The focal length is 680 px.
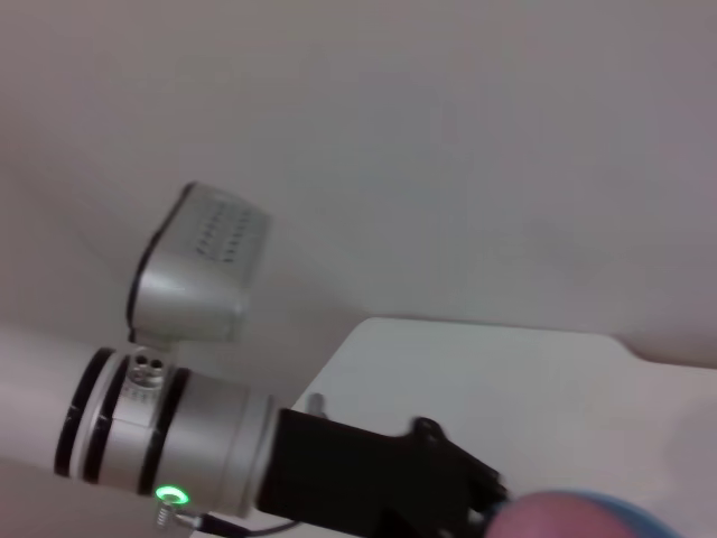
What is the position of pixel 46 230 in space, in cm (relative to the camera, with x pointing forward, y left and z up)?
(103.9, 48.5, 6.1)

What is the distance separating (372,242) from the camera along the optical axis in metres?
0.674

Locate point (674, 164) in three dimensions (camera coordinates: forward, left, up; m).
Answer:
(0.400, -0.180, 0.062)

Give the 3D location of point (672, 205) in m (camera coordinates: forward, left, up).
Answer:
(0.427, -0.191, 0.041)

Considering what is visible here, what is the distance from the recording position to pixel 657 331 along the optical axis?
0.529 m

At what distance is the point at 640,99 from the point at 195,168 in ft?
1.615

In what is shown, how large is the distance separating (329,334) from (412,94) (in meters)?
0.492

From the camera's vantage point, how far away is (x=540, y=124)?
430 millimetres

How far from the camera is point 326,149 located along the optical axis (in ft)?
1.912

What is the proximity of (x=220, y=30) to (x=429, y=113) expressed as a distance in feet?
0.582

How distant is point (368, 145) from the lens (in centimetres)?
54.7

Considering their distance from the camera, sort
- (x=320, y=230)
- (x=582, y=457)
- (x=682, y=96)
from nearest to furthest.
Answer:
(x=682, y=96)
(x=582, y=457)
(x=320, y=230)

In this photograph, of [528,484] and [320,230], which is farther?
[320,230]

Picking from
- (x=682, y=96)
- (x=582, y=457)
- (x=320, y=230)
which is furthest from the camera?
(x=320, y=230)

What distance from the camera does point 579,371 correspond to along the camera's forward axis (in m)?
0.560

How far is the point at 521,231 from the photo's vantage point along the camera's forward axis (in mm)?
531

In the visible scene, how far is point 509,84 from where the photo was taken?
1.365 feet

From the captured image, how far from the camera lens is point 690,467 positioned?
1.438 feet

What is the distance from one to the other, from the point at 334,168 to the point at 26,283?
0.648 m

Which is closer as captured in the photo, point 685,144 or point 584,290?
point 685,144

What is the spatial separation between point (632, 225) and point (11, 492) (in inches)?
36.43

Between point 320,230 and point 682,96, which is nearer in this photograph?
point 682,96

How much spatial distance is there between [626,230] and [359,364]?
0.389 meters
